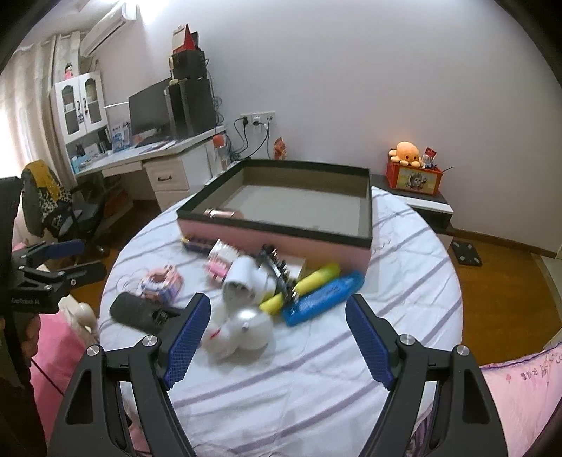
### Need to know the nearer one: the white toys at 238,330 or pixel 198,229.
The white toys at 238,330

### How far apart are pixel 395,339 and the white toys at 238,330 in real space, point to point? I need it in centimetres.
About 13.6 cm

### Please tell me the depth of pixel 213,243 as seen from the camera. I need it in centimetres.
About 30.4 cm

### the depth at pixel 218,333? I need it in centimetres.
About 17.1 cm

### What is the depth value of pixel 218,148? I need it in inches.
About 46.2 in

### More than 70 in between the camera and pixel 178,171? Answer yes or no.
No

